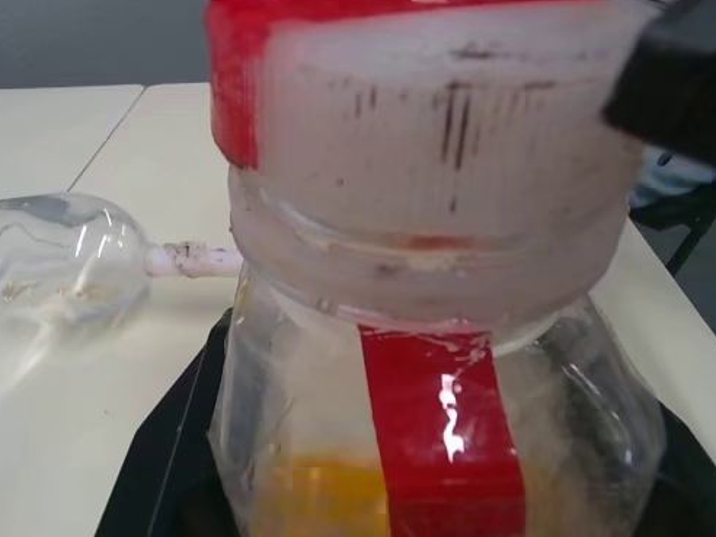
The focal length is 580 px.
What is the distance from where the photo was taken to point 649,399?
6.9 centimetres

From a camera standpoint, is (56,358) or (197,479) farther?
(56,358)

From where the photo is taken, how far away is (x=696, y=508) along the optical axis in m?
0.061

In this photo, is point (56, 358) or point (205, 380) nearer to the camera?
point (205, 380)

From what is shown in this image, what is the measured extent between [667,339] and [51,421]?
288 mm

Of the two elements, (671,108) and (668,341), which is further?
(668,341)

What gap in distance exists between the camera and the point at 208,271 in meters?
0.271

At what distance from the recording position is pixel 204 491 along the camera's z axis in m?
0.060

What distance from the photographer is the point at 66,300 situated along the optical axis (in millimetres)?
271

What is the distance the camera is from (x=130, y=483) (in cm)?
6.0

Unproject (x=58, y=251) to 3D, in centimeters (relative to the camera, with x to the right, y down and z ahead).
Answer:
(-14.0, -0.8, 26.3)

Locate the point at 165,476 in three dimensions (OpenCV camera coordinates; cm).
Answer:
(-2.0, 2.2, 6.0)

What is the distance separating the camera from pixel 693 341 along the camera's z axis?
0.282 meters

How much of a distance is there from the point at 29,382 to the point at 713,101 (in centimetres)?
28.7

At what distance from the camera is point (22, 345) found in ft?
0.917

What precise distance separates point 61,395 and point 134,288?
0.059m

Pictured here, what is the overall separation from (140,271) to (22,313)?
63mm

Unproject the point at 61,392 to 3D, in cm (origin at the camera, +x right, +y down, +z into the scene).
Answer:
(-13.5, 5.7, 25.7)

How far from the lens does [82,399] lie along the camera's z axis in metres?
0.254

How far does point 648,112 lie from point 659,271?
0.982ft

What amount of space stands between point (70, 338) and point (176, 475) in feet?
0.841
